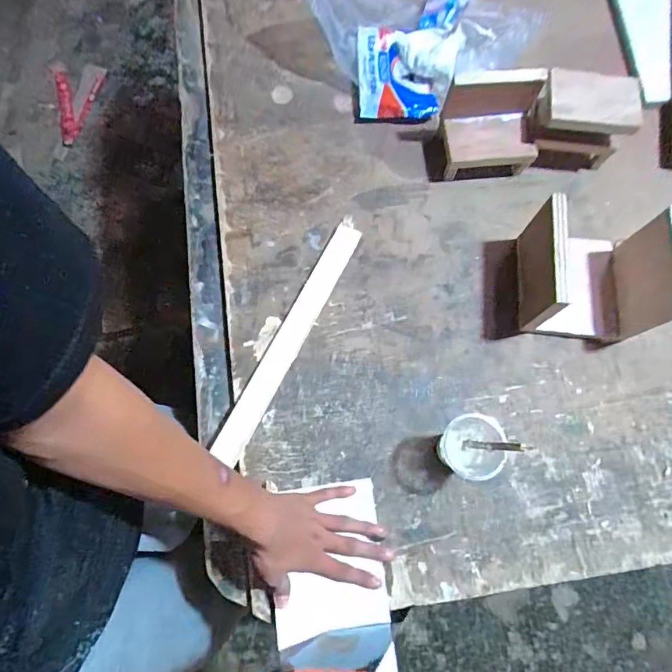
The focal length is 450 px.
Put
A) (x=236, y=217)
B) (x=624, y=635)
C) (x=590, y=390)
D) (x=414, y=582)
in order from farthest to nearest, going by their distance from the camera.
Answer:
(x=624, y=635)
(x=236, y=217)
(x=590, y=390)
(x=414, y=582)

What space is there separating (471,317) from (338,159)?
1.056 ft

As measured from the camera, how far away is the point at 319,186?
692 millimetres

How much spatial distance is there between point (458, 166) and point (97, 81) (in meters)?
1.531

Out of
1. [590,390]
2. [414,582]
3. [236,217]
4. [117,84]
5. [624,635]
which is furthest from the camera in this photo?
[117,84]

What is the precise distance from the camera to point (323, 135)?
722 mm

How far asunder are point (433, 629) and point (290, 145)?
121.4 centimetres

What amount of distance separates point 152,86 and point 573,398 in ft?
5.940

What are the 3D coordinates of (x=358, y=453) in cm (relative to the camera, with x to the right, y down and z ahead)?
(3.0, 15.4, 59.6)

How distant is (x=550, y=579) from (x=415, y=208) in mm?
521

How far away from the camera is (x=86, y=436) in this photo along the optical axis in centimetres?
29.2

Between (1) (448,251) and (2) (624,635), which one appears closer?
(1) (448,251)

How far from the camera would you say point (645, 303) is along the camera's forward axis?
1.952ft

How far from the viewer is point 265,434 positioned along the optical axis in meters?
0.599

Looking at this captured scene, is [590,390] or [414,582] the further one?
[590,390]

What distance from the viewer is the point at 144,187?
85.0 centimetres

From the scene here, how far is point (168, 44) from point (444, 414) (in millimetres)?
1820

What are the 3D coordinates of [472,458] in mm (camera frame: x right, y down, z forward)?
(165, 147, 546)

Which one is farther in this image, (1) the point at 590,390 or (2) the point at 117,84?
(2) the point at 117,84

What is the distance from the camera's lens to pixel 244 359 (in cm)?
63.0

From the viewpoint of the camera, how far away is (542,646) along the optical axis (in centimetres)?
117.8

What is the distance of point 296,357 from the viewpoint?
628 mm

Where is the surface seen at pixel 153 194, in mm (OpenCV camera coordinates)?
(-343, -266, 854)
